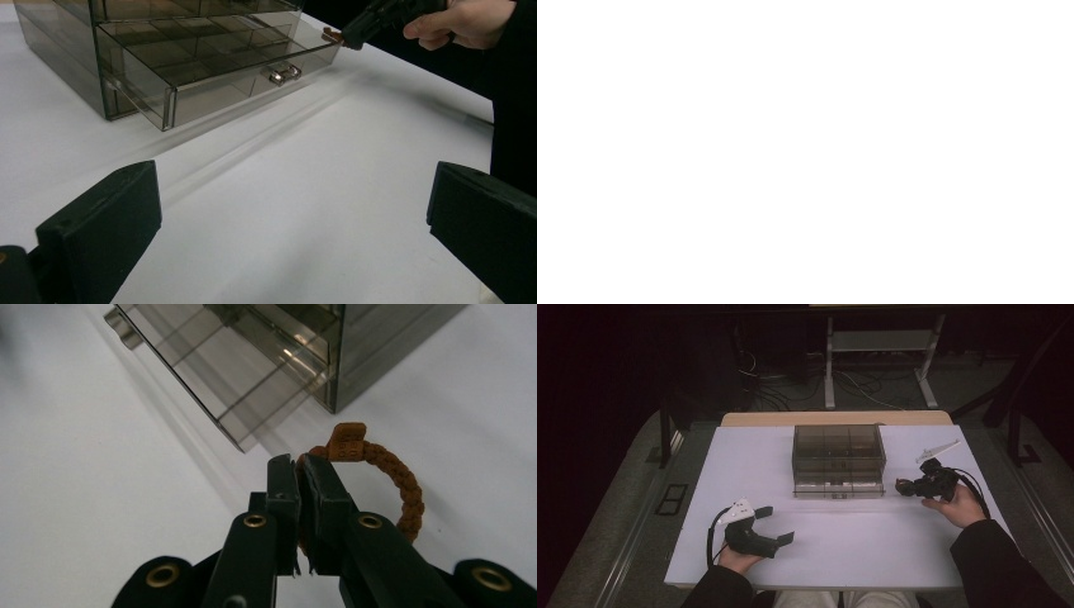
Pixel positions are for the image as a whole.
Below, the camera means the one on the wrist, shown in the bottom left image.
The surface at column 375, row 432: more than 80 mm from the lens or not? Yes.
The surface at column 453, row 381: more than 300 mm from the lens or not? No.
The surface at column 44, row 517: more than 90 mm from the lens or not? Yes.
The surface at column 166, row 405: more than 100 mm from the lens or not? Yes.
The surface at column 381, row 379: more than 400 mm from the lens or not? No.
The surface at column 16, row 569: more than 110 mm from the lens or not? Yes.
